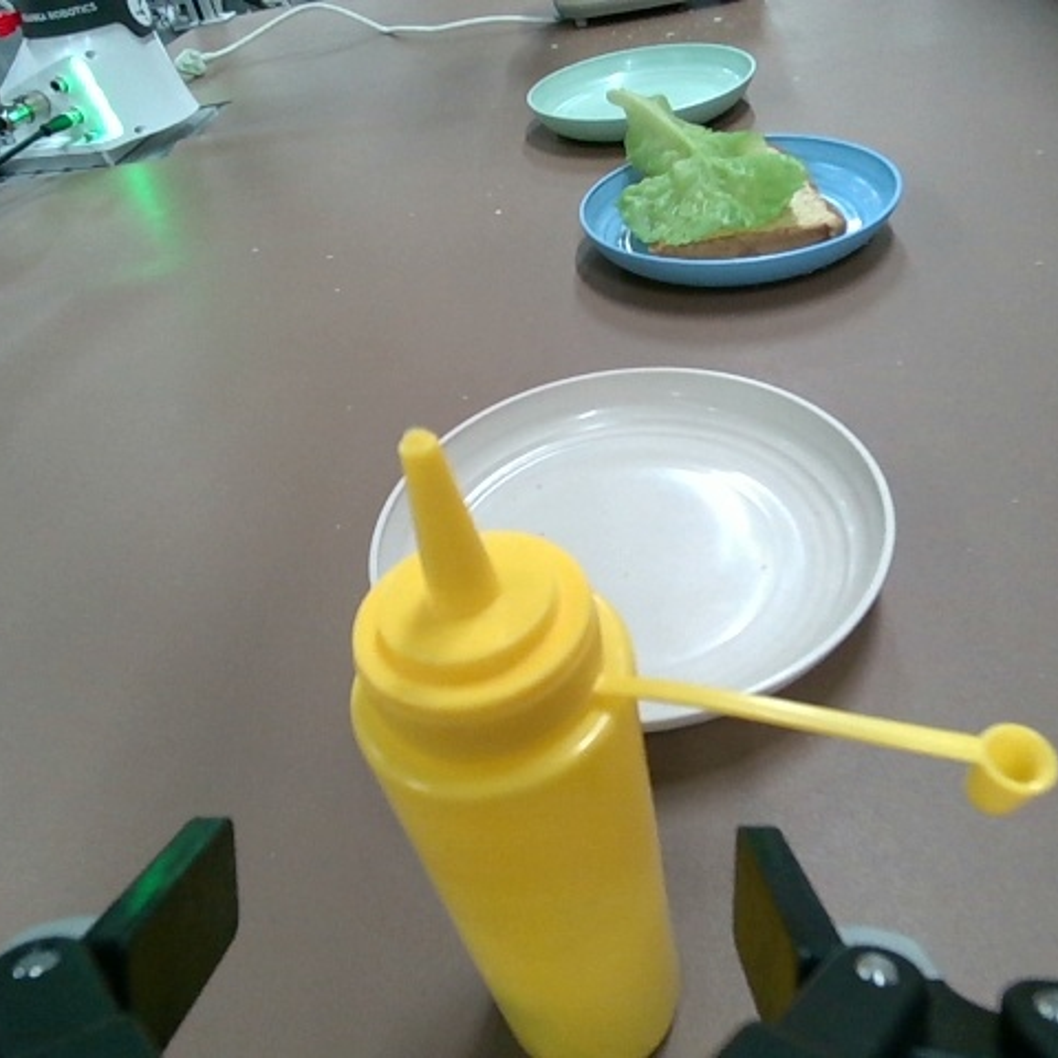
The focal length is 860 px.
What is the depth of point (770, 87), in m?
0.754
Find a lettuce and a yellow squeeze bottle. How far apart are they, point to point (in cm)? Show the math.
Lettuce: pixel (708, 181), depth ≈ 51.5 cm
Yellow squeeze bottle: pixel (508, 765), depth ≈ 12.4 cm
Difference in the image plane ≈ 26.7 cm
Depth difference = 51.5 - 12.4 = 39.1 cm
Straight-line distance = √(difference in the image plane² + depth difference²) = √(26.7² + 39.1²) = 47.3 cm
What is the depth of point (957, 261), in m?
0.480
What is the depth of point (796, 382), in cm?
41.9
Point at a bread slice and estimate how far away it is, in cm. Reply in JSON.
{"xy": [812, 221], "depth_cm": 49.8}
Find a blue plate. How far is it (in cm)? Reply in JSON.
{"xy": [856, 177], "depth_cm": 54.9}
